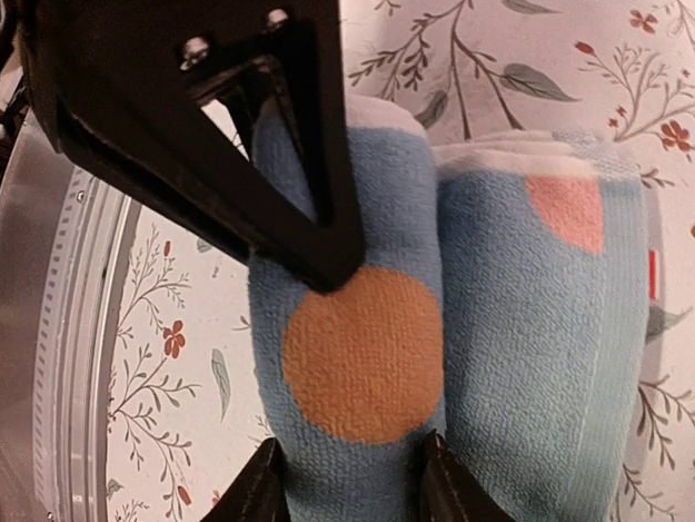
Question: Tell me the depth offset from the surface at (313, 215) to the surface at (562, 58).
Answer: 2.9 cm.

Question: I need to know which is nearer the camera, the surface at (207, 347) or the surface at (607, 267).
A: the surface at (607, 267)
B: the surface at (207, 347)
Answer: A

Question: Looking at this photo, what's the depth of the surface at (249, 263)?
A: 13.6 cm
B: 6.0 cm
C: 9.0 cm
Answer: C

